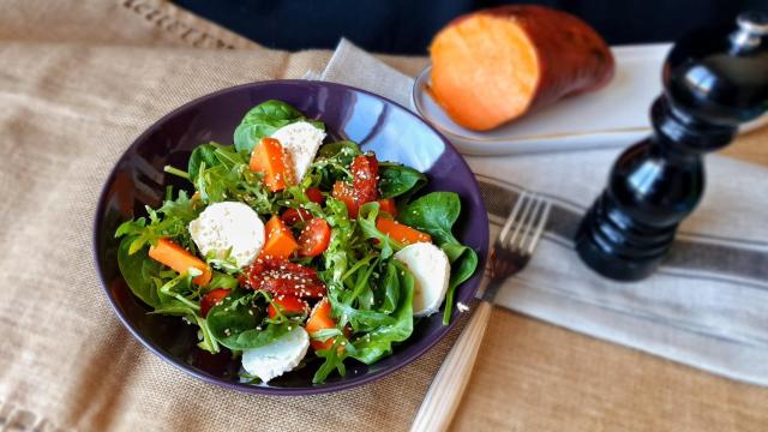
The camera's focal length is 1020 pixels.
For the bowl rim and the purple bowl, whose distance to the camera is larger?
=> The purple bowl.
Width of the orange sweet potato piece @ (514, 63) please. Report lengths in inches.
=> 3 inches.
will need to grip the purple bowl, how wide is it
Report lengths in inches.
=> 9 inches.
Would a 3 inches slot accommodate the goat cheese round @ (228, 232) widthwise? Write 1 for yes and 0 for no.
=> 1
